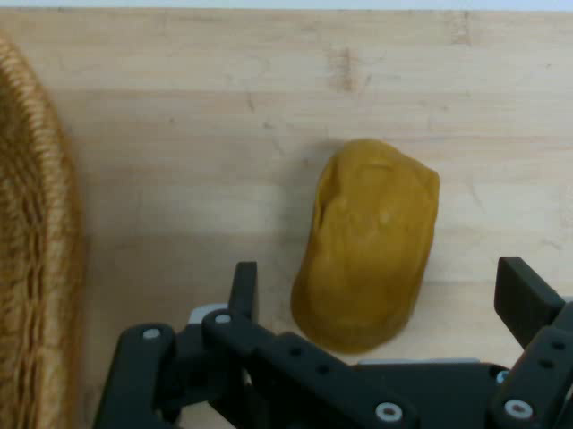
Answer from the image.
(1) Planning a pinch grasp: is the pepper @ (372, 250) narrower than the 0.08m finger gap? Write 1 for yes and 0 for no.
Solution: 1
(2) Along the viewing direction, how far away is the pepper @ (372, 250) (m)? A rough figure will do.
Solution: 0.21m
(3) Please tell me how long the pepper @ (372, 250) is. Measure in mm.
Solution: 91mm
